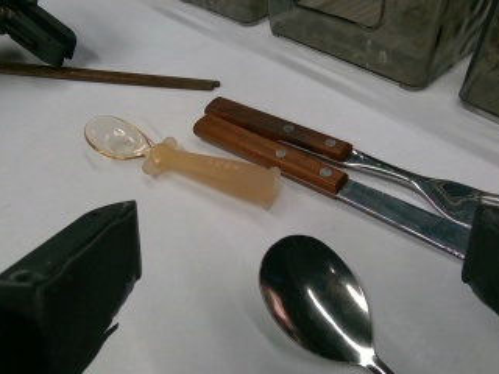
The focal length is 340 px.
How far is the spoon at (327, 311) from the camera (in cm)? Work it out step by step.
Real span ≈ 3.2 cm
Opposite edges: (291, 338), (361, 288)
Span in the image = √((361 − 291)² + (338 − 288)²) = 86 px
Depth = focal length × real span ÷ span in the image = 340 × 3.2 ÷ 86 = 12.7 cm
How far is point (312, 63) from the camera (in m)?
0.25
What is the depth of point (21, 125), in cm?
25.1
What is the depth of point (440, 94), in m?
0.21
